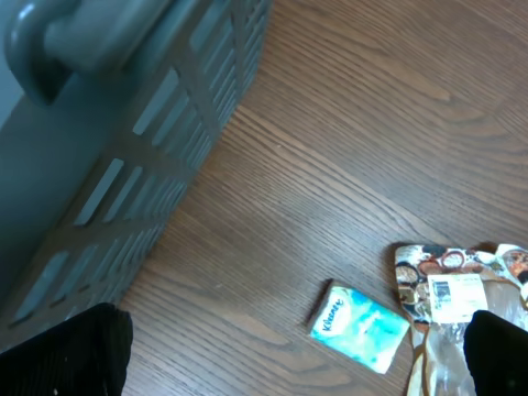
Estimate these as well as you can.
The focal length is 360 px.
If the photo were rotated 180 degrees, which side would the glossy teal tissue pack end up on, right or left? left
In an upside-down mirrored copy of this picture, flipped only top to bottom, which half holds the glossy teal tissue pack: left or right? right
